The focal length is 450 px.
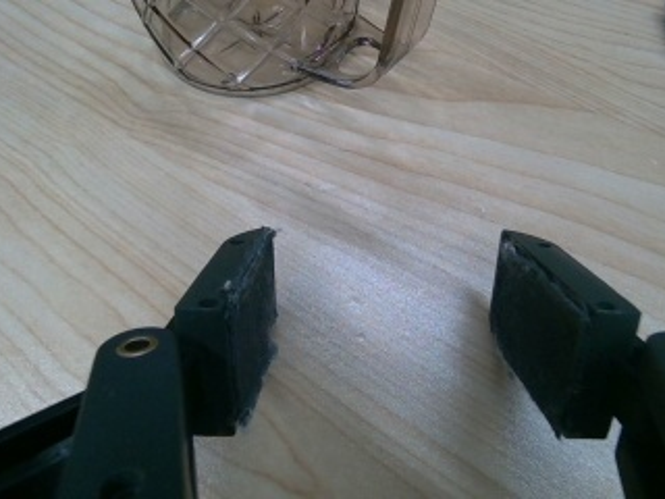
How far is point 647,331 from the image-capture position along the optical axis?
0.104 metres

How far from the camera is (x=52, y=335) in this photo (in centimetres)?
10.7

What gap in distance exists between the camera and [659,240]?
0.380ft

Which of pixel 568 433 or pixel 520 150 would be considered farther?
pixel 520 150

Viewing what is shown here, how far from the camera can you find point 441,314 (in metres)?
0.107

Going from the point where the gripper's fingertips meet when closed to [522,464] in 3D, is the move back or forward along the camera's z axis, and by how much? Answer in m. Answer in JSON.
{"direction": "back", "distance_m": 0.021}

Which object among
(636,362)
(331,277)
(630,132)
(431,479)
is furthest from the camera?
(630,132)

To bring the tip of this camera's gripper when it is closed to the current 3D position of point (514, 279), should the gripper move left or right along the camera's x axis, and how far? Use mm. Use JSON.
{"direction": "right", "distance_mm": 22}

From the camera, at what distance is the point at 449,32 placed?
0.160 metres

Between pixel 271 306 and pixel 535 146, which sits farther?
pixel 535 146

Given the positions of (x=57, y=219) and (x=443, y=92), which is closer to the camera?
(x=57, y=219)

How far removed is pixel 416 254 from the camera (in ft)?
0.378

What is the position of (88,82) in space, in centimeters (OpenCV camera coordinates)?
(-8.0, -5.5, 15.0)

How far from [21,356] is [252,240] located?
0.063m

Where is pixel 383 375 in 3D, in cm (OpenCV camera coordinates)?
(1.1, 2.8, 10.0)

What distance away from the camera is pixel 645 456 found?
0.061 metres

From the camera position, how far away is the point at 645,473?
0.200 feet

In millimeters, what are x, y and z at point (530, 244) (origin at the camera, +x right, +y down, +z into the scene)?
(38, -1, 84)

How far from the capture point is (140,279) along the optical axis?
0.113 metres

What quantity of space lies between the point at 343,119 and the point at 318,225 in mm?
39

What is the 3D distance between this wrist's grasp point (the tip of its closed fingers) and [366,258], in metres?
0.008

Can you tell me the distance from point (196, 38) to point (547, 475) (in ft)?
0.453

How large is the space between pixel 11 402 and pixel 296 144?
94 mm

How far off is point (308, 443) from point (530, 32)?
15.6cm

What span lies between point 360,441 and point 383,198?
0.063m

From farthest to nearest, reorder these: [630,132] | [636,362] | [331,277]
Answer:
[630,132] → [331,277] → [636,362]

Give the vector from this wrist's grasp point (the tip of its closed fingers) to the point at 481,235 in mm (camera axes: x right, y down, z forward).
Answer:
(26, -12, 6)
